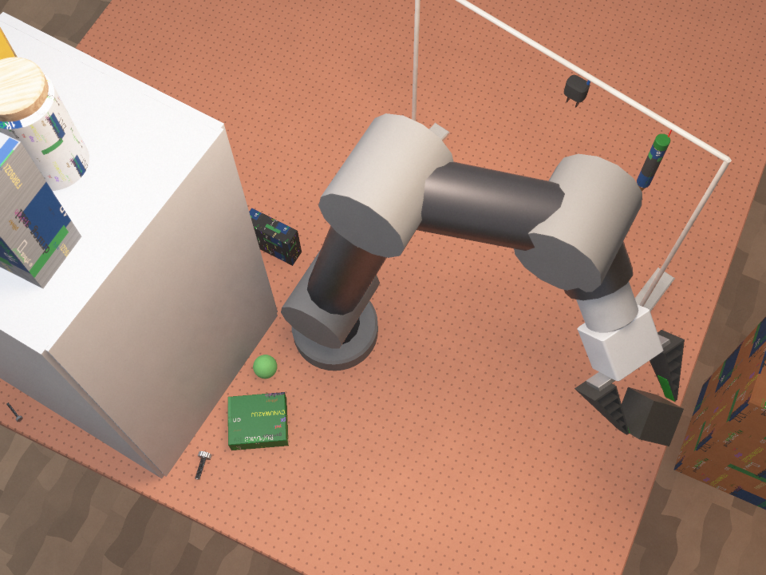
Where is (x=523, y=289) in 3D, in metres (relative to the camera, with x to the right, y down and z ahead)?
(0.214, 0.003, 1.409)

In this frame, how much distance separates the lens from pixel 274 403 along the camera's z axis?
130.5 centimetres

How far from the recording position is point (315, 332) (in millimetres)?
1257

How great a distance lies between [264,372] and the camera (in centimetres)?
132.6

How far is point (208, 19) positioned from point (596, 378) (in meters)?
1.012

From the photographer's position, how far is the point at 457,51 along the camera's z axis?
5.263ft

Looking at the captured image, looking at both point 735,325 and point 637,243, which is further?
point 735,325

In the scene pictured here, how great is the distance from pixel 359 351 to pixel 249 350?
6.45 inches

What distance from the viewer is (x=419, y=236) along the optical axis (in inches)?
57.09

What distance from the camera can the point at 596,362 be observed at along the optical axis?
101.2cm

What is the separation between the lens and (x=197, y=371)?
1210mm

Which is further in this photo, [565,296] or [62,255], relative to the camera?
[565,296]

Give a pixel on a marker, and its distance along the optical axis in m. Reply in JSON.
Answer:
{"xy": [653, 160], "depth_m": 1.072}

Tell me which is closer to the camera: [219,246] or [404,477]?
[219,246]

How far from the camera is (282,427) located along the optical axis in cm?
129.0

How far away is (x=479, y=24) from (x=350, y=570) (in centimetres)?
95.6

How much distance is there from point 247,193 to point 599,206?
728mm

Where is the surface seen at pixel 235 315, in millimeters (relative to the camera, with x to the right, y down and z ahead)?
(-198, 38, 1239)

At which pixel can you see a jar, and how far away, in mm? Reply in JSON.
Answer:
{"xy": [41, 123], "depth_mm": 831}
